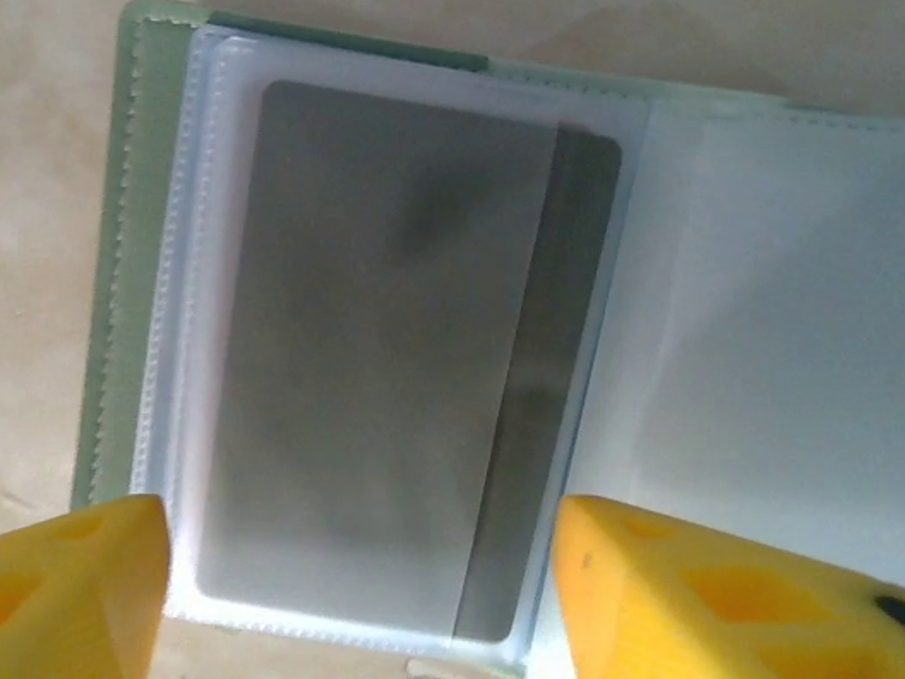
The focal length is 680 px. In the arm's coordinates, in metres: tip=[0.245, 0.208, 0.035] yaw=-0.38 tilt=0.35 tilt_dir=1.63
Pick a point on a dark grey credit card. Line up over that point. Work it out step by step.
Dark grey credit card: pixel (376, 354)
Spot straight below the gripper: (377, 480)
Gap right in the image ≈ 0.000 m
Gap up in the image ≈ 0.021 m
Image right, in the arm's axes = (cos(yaw), sin(yaw)) = (cos(-0.38), sin(-0.38)) = (0.929, -0.371)
Image up, in the arm's axes = (-sin(yaw), cos(yaw)) = (0.371, 0.929)
Move = gap right * image right + gap up * image up = 0.000 * (0.929, -0.371) + 0.021 * (0.371, 0.929) = (0.008, 0.020) m
New position = tip + move = (0.245, 0.208) + (0.008, 0.020) = (0.253, 0.228) m
Length of the move = sqrt(0.008^2 + 0.020^2) = 0.022 m
Lined up before moving (within 0.02 m)? 0.022 >= 0.02, so no
